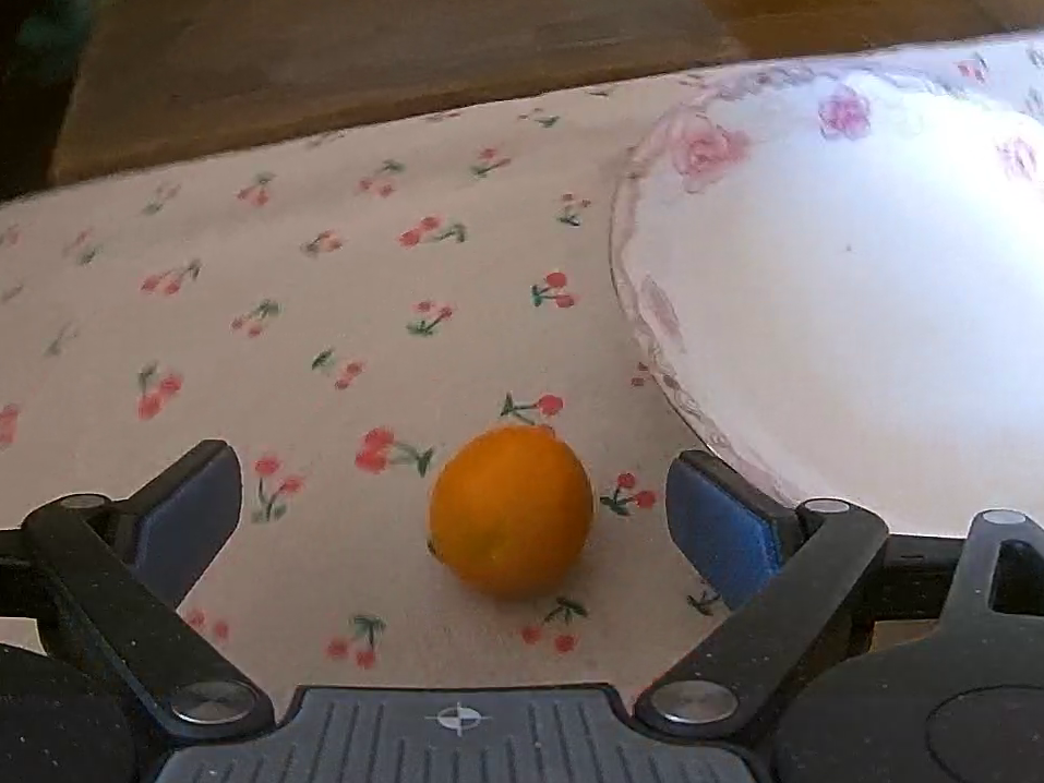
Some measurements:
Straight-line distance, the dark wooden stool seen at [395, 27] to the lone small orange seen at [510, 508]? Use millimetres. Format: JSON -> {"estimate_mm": 229}
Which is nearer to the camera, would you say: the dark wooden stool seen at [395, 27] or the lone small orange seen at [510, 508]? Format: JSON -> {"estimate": "lone small orange"}
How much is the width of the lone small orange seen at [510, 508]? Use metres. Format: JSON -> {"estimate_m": 0.034}
